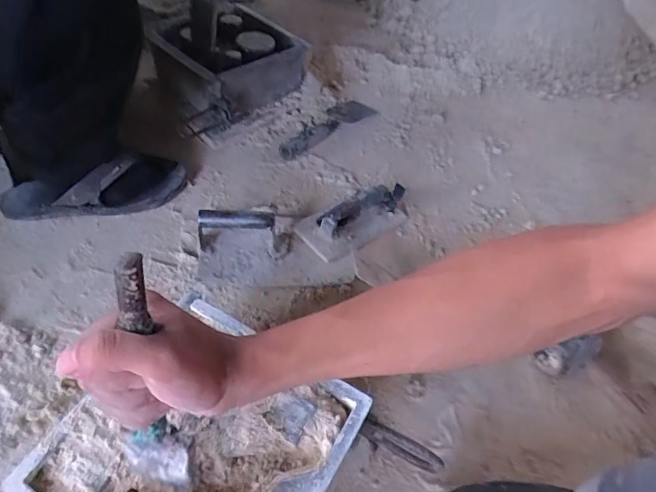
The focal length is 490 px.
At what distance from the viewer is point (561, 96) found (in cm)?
115.6

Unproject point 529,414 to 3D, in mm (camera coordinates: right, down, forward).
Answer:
(252, 210, 607)

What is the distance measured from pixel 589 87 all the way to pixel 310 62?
2.268 ft

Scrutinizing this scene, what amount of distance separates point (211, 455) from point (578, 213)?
82.0 cm

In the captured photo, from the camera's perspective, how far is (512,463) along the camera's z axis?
566 millimetres

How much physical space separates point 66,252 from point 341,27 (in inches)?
35.58

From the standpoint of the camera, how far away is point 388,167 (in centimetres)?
89.4

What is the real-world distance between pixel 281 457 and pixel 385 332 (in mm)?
201

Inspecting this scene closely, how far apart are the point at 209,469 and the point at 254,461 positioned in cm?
4.0

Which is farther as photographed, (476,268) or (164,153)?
(164,153)

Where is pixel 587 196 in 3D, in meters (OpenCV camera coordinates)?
(0.521, -0.100, 0.976)

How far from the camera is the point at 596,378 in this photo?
0.63m

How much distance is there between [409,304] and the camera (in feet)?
1.02

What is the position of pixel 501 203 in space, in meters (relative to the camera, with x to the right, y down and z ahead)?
(0.317, -0.078, 0.890)

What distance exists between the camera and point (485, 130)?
101.5 cm

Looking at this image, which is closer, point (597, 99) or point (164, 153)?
point (164, 153)

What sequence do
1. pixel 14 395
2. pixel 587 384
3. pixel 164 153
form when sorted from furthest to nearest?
pixel 164 153 → pixel 587 384 → pixel 14 395

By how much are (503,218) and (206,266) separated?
0.52m

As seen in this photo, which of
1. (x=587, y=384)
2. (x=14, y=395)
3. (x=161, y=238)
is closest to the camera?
(x=14, y=395)

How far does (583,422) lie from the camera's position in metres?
0.61

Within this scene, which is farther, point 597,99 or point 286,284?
point 597,99

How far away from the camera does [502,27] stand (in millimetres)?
1207

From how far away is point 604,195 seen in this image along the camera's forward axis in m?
0.98
